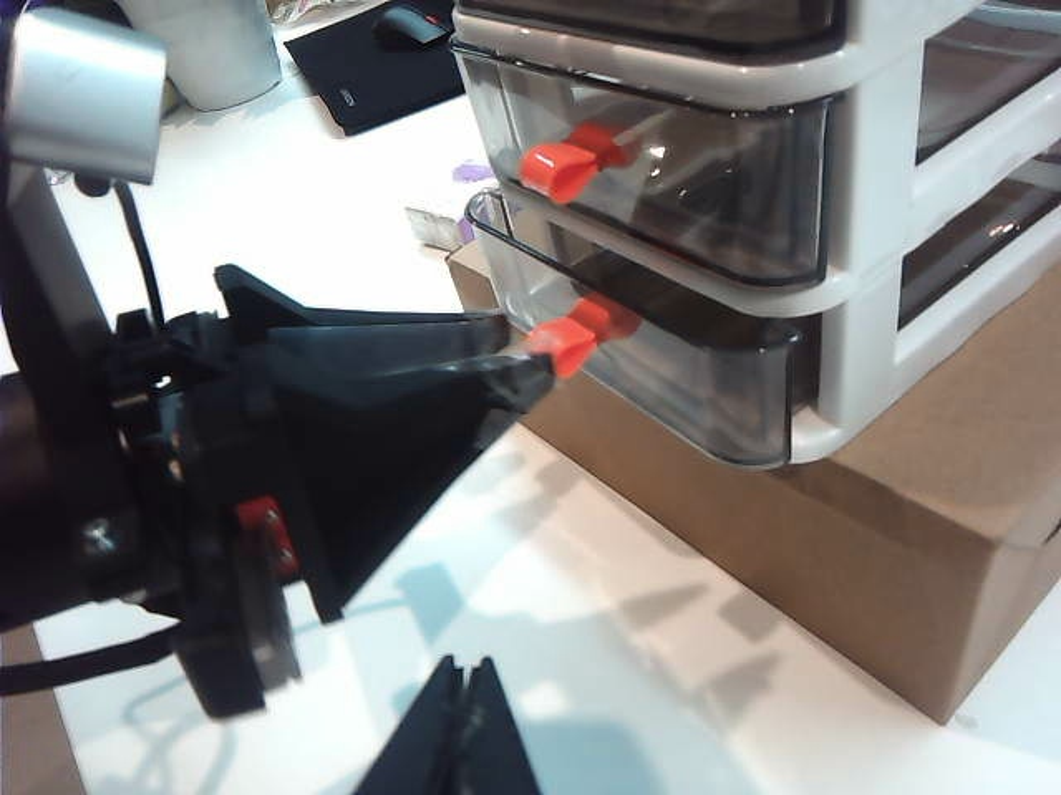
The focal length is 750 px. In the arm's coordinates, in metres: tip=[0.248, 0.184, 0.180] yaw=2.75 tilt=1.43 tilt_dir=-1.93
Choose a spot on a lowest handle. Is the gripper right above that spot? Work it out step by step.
Lowest handle: pixel (564, 346)
Spot straight below the gripper: below the image
Gap right in the image ≈ 0.007 m
Gap up in the image ≈ 0.125 m
Image right, in the arm's axes = (cos(yaw), sin(yaw)) = (cos(2.75), sin(2.75)) = (-0.924, 0.382)
Image up, in the arm's axes = (-sin(yaw), cos(yaw)) = (-0.382, -0.924)
Move = gap right · image right + gap up · image up = 0.007 · (-0.924, 0.382) + 0.125 · (-0.382, -0.924) = (-0.054, -0.113) m
Goal = tip + move = (0.248, 0.184) + (-0.054, -0.113) = (0.194, 0.071) m
Length of the move = √((-0.054)² + (-0.113)²) = 0.125 m
Lined up (within 0.02 m)? 0.125 ≥ 0.02, so no
